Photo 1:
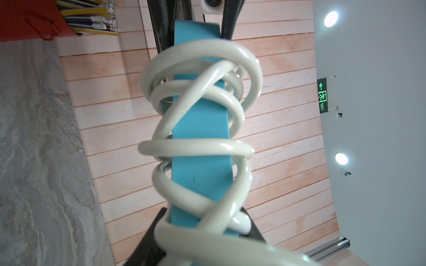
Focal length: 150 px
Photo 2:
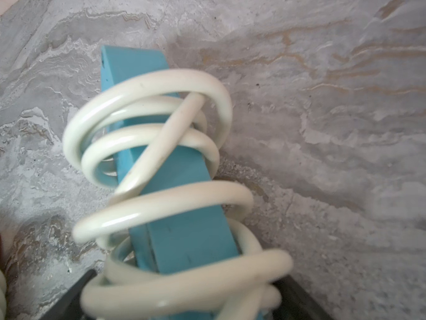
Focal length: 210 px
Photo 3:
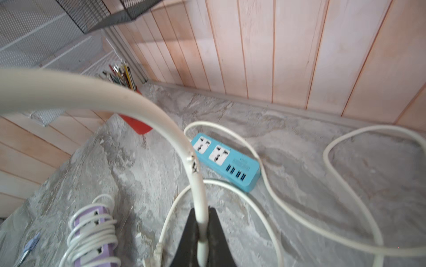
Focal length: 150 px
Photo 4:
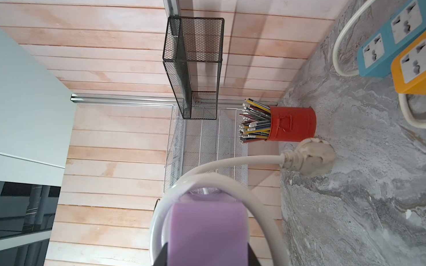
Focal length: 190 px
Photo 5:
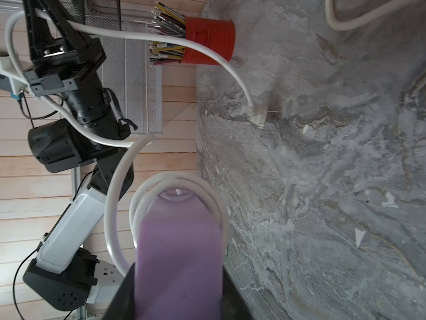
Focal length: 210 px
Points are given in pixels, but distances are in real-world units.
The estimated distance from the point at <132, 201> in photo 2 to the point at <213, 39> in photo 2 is 0.129 m.
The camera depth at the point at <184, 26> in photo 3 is 0.407 m.
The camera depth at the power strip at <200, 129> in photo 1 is 0.080 m.
